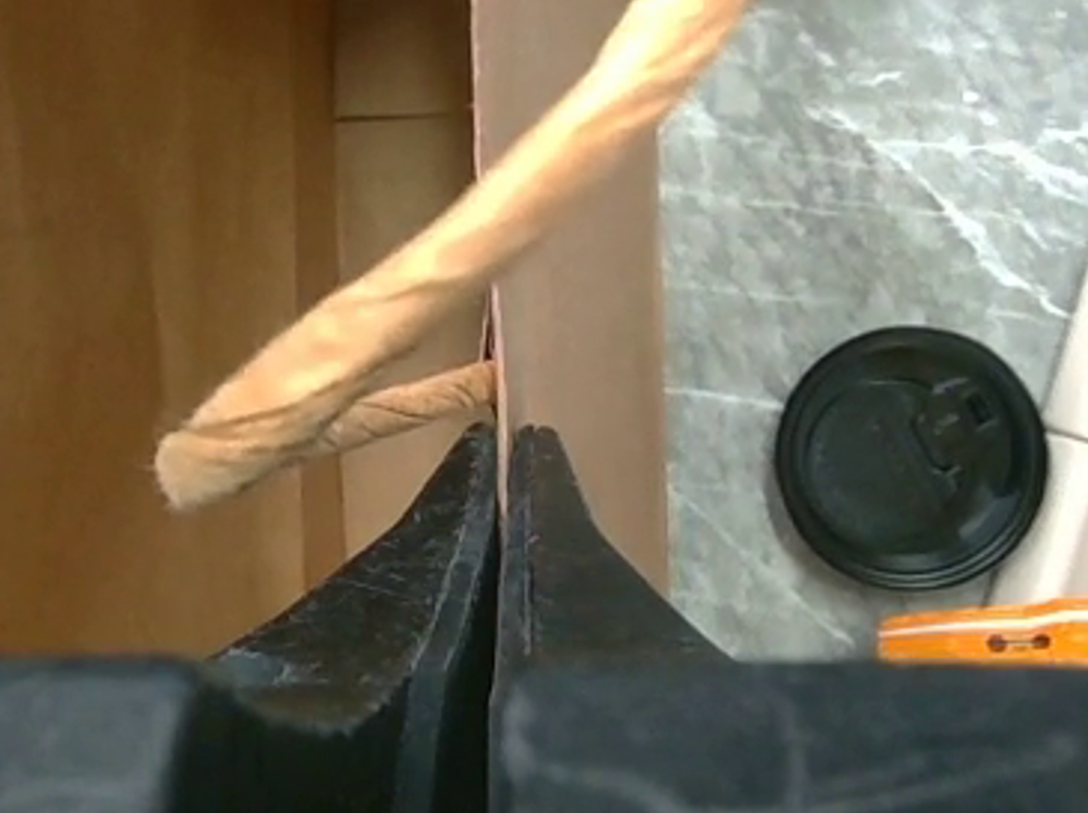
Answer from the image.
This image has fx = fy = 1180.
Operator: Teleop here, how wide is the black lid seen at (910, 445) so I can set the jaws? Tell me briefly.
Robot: About 0.091 m, judging by the image.
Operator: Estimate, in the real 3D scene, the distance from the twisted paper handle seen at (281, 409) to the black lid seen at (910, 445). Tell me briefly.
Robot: I get 0.352 m.
